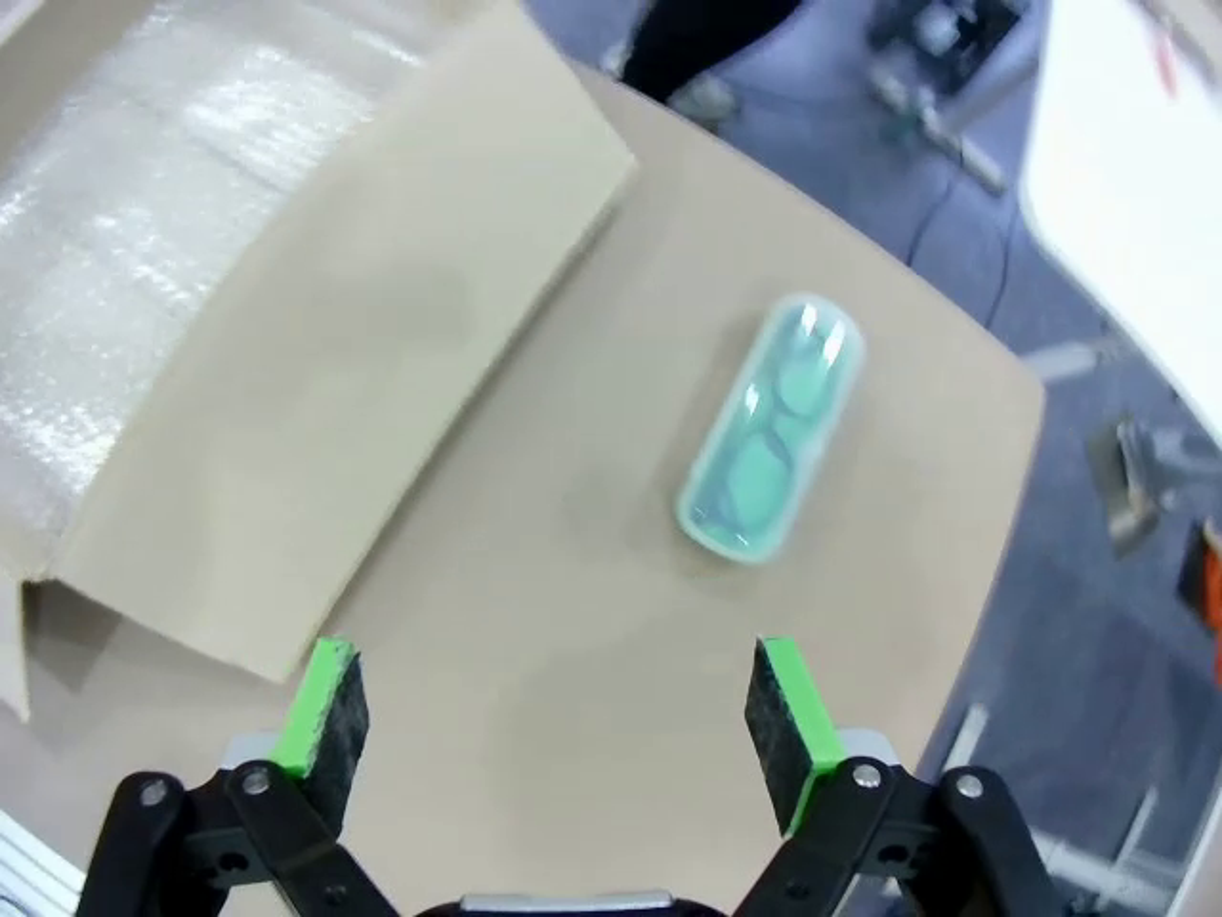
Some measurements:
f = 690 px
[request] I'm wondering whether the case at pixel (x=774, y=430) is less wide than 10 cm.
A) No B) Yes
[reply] B) Yes
